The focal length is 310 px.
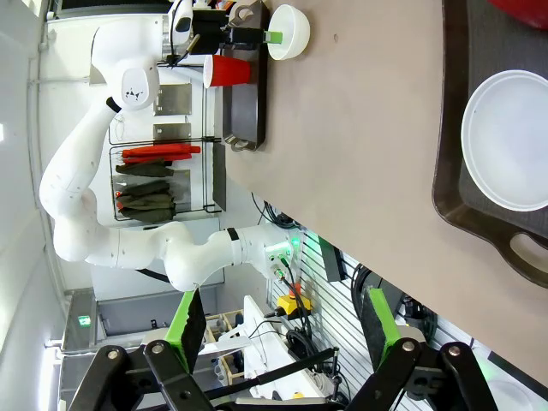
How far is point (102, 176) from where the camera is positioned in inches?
136.80

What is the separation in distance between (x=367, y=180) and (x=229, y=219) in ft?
12.053

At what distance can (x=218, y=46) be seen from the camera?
0.499 meters

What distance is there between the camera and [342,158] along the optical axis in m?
0.489

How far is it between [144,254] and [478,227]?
0.778m

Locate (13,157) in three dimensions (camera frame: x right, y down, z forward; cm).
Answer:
(-272.6, -56.6, 236.9)

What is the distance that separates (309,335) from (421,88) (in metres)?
0.777

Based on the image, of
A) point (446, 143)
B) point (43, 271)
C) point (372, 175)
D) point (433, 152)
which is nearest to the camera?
point (446, 143)

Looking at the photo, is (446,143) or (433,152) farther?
(433,152)

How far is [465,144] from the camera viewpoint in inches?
9.61

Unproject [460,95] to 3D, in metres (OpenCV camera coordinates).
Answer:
(0.197, -0.124, 0.273)

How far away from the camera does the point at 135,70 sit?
444 mm

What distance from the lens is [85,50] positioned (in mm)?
2818

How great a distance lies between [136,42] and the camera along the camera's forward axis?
0.428m

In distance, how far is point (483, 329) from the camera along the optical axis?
0.918 ft

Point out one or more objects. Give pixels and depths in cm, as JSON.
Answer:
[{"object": "bowl", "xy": [513, 136], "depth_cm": 22.7}]

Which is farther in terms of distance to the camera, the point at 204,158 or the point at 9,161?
the point at 204,158

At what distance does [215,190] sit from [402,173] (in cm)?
392.7
